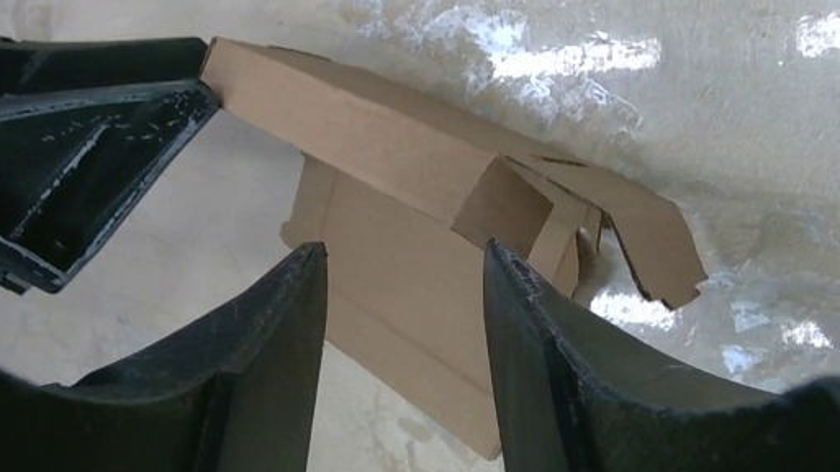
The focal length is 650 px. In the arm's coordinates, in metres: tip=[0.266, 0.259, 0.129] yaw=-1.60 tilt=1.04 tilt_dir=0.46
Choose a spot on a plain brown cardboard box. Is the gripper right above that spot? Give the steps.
Plain brown cardboard box: pixel (415, 181)
Going straight down, the gripper lands at: (592, 225)
Error right in the image ≈ -0.014 m
Error up in the image ≈ 0.017 m
Image right, in the arm's axes = (cos(yaw), sin(yaw)) = (cos(-1.60), sin(-1.60)) = (-0.029, -1.000)
Image up, in the arm's axes = (-sin(yaw), cos(yaw)) = (1.000, -0.029)
Move = error right * image right + error up * image up = -0.014 * (-0.029, -1.000) + 0.017 * (1.000, -0.029) = (0.017, 0.014) m
New position = tip + move = (0.266, 0.259) + (0.017, 0.014) = (0.283, 0.273) m
Distance to move = sqrt(0.017^2 + 0.014^2) = 0.022 m
Lined up (within 0.02 m)? 0.022 >= 0.02, so no
